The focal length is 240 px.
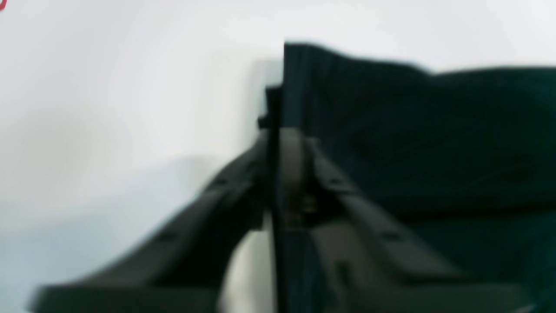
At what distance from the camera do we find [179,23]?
178 millimetres

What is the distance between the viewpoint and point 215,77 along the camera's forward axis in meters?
0.173

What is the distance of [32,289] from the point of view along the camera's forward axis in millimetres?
161

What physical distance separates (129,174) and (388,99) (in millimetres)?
190

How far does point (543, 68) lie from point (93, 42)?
0.335 meters

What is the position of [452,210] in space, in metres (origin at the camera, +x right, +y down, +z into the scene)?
(0.116, 0.035, 0.160)

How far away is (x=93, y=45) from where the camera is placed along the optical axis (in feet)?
0.586

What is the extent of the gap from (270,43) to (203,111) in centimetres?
7.1

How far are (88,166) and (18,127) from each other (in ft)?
0.214

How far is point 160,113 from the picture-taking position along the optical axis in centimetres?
17.2

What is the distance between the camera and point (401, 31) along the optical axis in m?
0.173

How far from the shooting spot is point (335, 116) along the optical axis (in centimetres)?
16.0

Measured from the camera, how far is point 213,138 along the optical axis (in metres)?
0.169

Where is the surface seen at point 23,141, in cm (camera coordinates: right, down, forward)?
(-19.3, -1.3, 17.2)

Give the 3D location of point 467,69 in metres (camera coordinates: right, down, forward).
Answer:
(0.132, -0.064, 0.168)

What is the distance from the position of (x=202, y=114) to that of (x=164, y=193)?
0.062 metres

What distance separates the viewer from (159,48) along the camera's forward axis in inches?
6.95

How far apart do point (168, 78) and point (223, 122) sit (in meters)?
0.054
